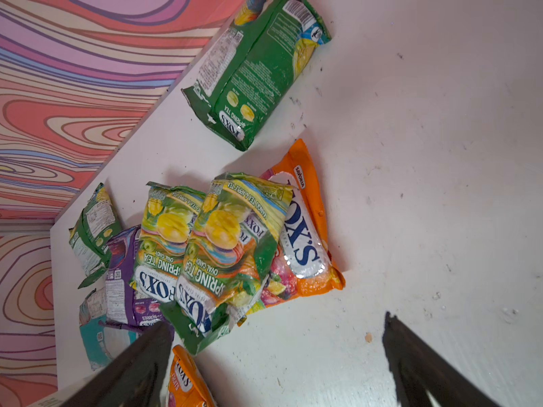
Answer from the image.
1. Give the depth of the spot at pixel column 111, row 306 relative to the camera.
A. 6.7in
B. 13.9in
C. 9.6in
B.
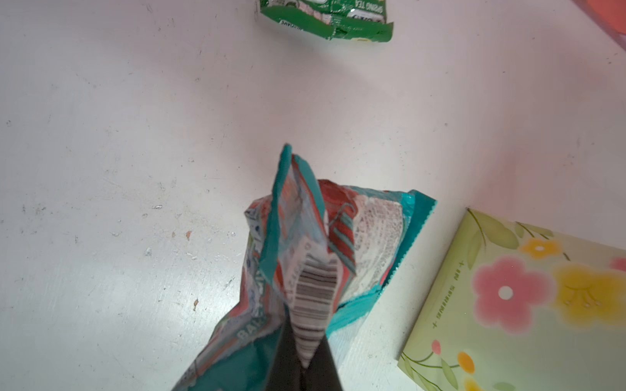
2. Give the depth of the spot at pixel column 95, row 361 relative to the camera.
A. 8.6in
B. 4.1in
A.
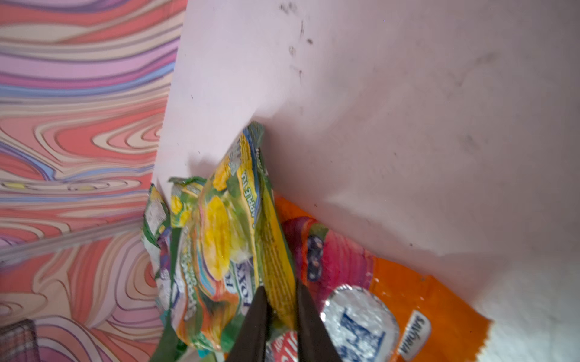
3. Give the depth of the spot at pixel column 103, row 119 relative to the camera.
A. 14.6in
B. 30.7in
A.
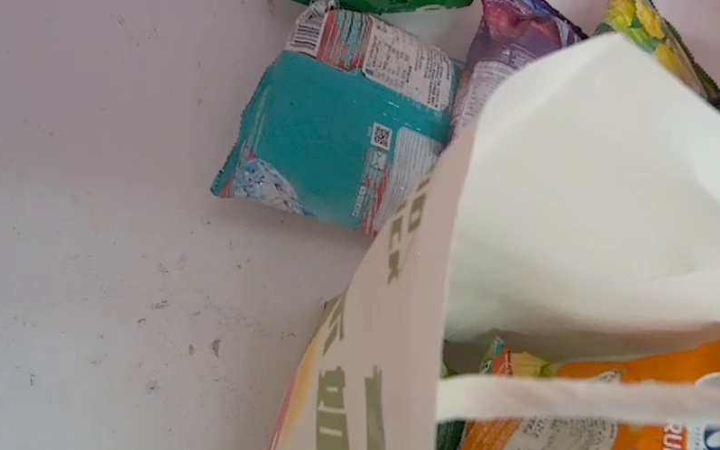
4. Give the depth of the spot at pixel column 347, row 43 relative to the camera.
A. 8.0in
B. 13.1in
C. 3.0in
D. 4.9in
B.
